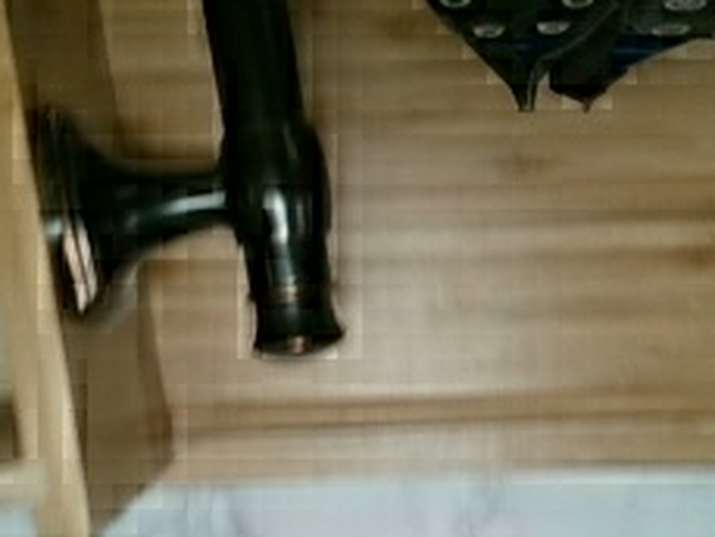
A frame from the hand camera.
How much distance separates the camera from the surface at [213, 419]? Give it in m. 0.307 m
Which of the two, the surface at [601, 310] or the surface at [279, 101], is further from the camera? the surface at [601, 310]
Which is farther away in this picture, the handle at [257, 110] or the surface at [479, 95]? the surface at [479, 95]
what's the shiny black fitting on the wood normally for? Pulling a door or drawer open
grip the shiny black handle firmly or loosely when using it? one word Firmly
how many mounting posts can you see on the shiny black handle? There is one mounting post in view.
